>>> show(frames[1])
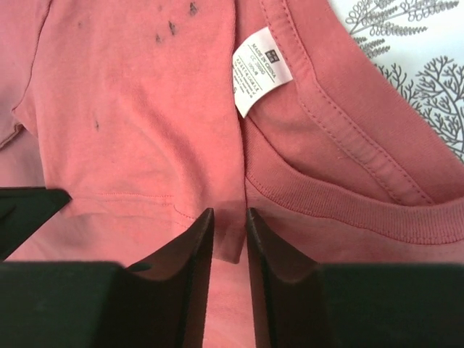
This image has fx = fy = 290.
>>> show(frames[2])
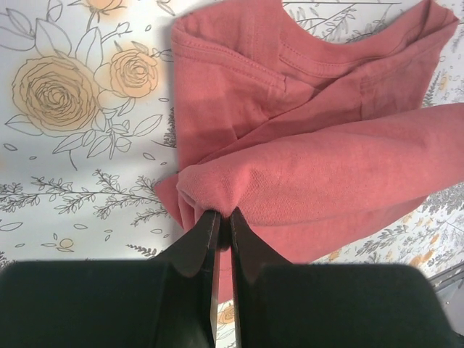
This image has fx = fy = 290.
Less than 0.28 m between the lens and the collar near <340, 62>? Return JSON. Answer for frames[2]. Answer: {"estimate": true}
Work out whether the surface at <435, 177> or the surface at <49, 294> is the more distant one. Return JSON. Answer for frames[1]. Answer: {"estimate": "surface at <435, 177>"}
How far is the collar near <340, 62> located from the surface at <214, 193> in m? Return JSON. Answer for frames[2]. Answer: {"estimate_m": 0.156}
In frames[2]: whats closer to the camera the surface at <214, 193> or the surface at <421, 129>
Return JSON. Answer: {"estimate": "surface at <214, 193>"}
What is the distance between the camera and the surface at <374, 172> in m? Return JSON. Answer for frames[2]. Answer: {"estimate_m": 0.170}
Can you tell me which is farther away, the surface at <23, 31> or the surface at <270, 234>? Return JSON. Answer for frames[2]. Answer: {"estimate": "surface at <270, 234>"}
